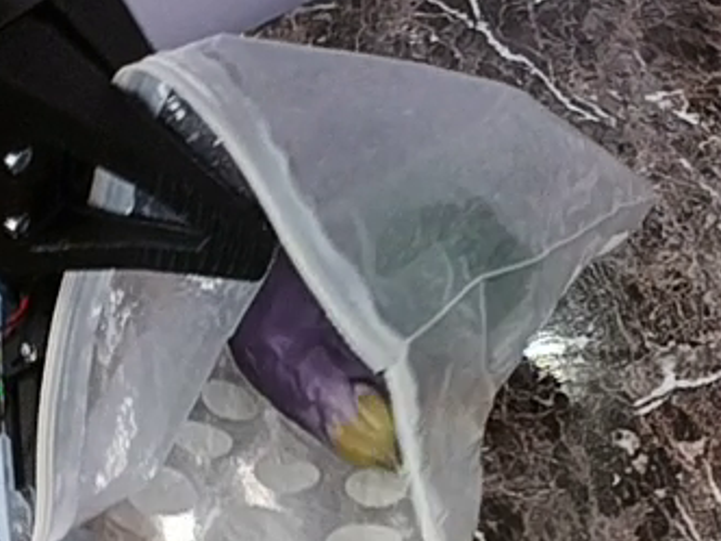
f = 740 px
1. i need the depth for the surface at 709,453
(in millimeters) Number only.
359
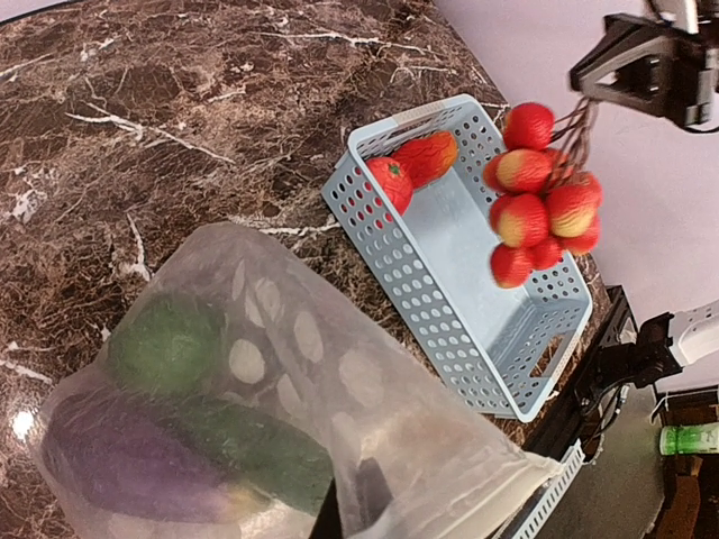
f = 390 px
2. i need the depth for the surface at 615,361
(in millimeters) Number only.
476
